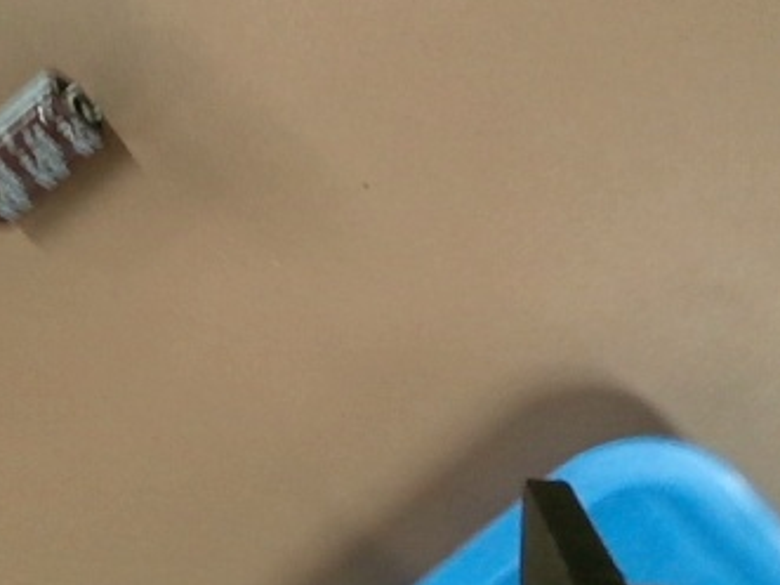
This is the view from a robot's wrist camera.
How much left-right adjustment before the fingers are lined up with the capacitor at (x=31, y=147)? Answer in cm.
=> 7.5 cm to the left
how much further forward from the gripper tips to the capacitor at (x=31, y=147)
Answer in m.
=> 0.122 m
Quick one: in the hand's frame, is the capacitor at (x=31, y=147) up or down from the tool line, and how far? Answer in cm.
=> 6.2 cm up
